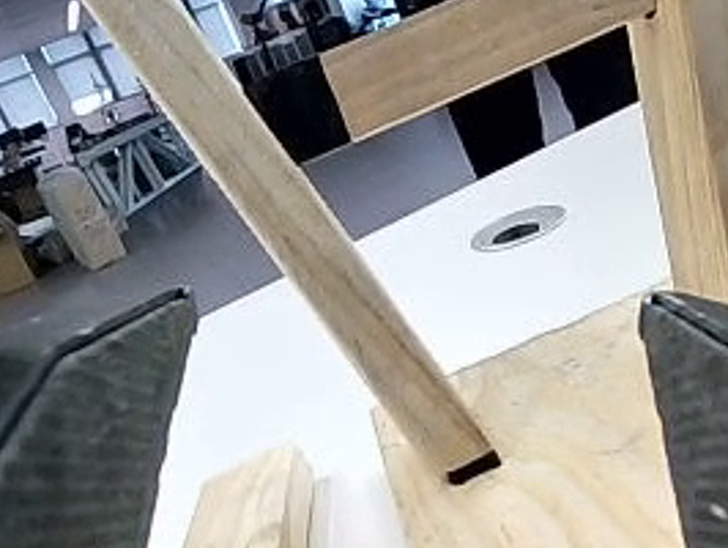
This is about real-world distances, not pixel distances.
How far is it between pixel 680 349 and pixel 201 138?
0.492ft

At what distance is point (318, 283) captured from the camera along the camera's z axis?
8.45 inches

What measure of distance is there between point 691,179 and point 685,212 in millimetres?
11

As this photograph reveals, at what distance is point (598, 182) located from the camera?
1.639 ft

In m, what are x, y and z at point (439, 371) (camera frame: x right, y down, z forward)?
(0.020, 0.026, 0.221)

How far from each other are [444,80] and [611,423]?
0.10 metres

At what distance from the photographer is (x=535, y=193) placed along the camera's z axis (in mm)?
526

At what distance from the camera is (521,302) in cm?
38.2

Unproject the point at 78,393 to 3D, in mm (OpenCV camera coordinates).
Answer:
(-25, 11, 77)

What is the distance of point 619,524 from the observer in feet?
0.60

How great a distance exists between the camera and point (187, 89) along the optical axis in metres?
0.21

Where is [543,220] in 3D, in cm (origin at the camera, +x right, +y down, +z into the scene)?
(10.4, -3.1, 47.4)

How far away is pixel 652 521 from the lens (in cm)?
17.8

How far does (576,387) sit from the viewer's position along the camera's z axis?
9.57 inches

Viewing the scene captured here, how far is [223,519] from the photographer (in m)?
0.27
